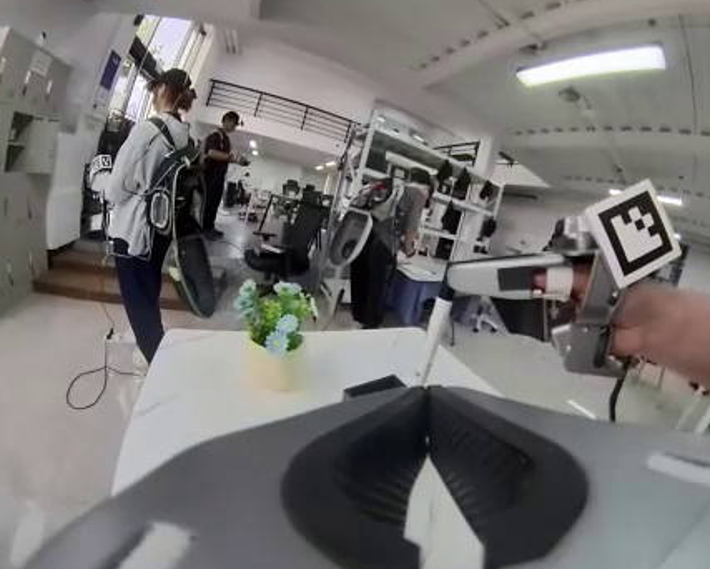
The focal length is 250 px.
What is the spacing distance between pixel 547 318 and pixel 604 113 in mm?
3436

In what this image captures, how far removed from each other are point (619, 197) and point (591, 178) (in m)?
5.636

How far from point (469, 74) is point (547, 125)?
55.38 inches

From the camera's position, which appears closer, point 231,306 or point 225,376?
point 225,376

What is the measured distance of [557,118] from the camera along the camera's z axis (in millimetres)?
2112

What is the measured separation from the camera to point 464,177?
258.3cm

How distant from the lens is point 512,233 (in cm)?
467.2

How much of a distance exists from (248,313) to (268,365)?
0.100 meters

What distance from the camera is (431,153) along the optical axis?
7.866ft

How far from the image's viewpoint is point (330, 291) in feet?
8.842

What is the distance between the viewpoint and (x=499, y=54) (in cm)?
143.7

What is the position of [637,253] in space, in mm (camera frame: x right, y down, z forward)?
(195, -19, 105)

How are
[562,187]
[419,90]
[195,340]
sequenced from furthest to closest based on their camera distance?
[562,187], [419,90], [195,340]

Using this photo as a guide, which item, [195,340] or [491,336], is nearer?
[195,340]

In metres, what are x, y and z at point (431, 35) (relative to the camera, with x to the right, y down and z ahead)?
(0.588, -2.381, 1.675)

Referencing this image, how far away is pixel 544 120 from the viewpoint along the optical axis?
2.295 m

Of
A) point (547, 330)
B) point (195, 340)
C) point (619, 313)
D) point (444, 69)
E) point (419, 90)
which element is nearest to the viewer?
point (619, 313)

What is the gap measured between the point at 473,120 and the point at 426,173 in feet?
4.823

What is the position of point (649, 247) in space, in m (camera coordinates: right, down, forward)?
(0.204, -0.024, 0.100)

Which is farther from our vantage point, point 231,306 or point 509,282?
point 231,306

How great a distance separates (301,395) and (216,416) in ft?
0.487

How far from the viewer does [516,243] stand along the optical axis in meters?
4.599

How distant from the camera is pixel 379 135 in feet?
7.350
